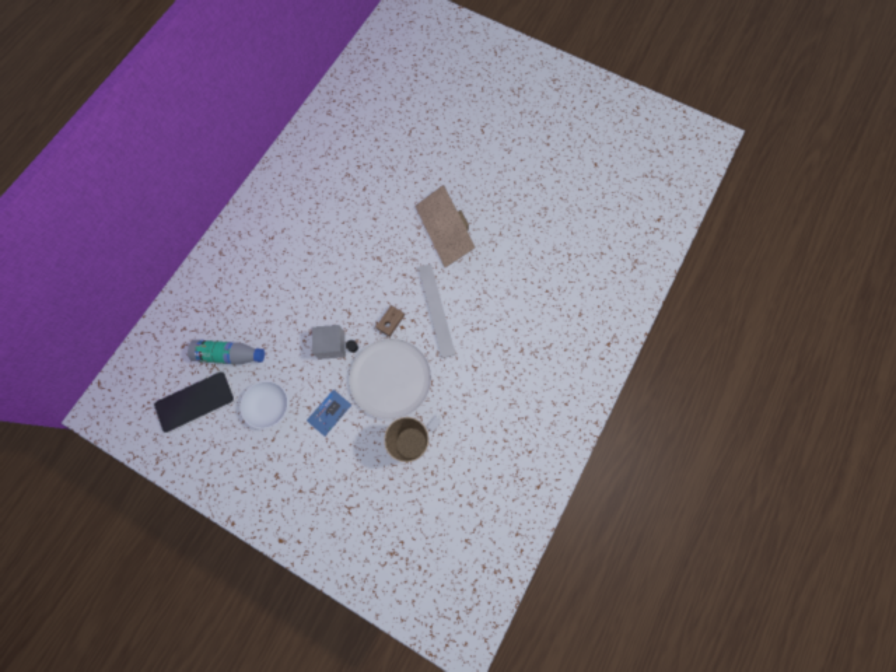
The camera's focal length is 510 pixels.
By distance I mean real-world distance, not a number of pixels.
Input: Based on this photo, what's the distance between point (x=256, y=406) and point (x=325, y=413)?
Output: 6 inches
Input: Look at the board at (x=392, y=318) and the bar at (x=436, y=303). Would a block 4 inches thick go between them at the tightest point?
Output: no
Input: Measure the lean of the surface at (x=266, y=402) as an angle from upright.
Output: 89°
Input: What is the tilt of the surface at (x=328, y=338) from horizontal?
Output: 0°
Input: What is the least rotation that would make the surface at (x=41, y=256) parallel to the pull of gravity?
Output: 0°
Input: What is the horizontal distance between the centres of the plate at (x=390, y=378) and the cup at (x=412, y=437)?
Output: 6 inches
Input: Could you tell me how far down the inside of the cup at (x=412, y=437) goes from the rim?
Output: 5 inches
